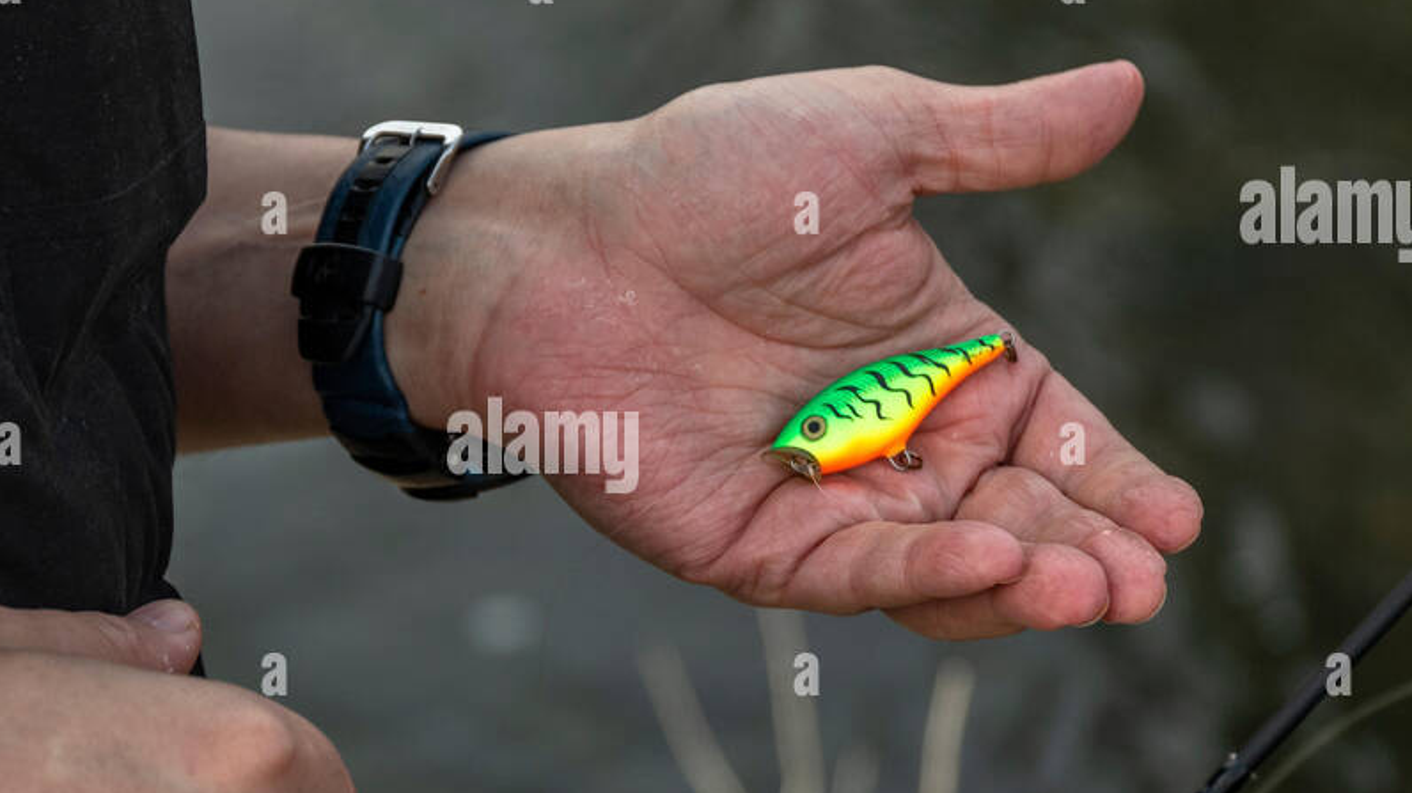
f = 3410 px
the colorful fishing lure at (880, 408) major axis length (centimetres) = 5
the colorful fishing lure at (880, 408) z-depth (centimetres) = 63
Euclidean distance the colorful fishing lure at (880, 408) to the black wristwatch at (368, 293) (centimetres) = 10
